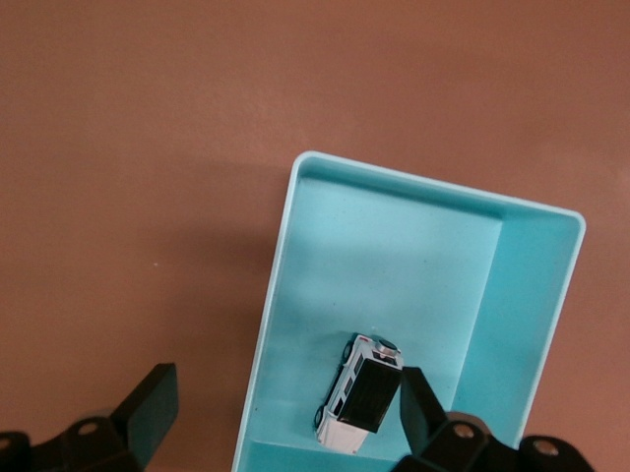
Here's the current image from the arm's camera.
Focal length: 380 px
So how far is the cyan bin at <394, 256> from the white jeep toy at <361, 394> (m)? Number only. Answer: 0.139
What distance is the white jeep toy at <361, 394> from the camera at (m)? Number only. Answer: 0.356
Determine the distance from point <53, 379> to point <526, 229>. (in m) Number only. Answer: 0.491
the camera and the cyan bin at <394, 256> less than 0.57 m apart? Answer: yes
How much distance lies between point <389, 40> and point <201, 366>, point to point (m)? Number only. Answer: 0.377
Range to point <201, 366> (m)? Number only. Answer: 0.394
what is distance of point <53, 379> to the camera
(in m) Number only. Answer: 0.382
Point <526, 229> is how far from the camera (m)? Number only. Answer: 0.362
